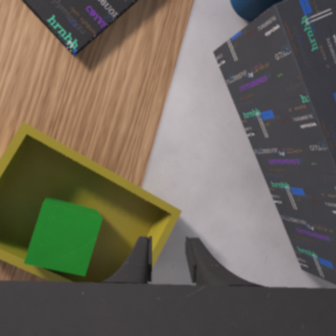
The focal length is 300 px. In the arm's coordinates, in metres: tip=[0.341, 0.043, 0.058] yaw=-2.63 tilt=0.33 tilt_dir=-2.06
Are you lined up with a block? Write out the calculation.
Block: at (63, 237)
Spot straight below the gripper: (132, 216)
Gap right in the image ≈ -0.056 m
Gap up in the image ≈ -0.006 m
Image right, in the arm's axes = (cos(yaw), sin(yaw)) = (cos(-2.63), sin(-2.63)) = (-0.872, -0.490)
Image up, in the arm's axes = (-sin(yaw), cos(yaw)) = (0.490, -0.872)
Move = gap right · image right + gap up · image up = -0.056 · (-0.872, -0.490) + (-0.006) · (0.490, -0.872) = (0.046, 0.033) m
New position = tip + move = (0.341, 0.043) + (0.046, 0.033) = (0.387, 0.076) m
Length of the move = √(0.046² + 0.033²) = 0.057 m
Lined up (within 0.02 m)? 0.057 ≥ 0.02, so no
